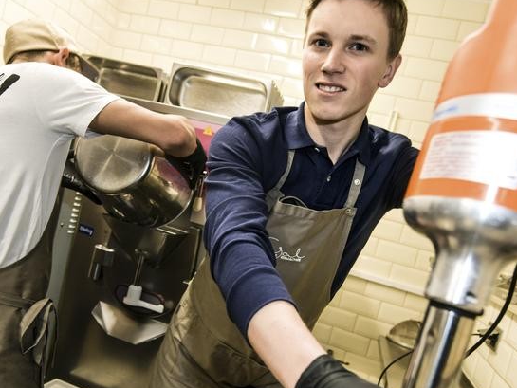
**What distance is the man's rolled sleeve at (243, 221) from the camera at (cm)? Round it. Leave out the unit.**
87

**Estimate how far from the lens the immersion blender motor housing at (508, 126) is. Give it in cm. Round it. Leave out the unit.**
49

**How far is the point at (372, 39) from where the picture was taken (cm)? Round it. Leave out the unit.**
112

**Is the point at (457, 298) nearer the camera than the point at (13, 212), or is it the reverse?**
point at (457, 298)

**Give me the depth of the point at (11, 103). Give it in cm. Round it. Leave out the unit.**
126

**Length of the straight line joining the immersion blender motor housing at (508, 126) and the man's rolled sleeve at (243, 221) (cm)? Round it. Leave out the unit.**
45

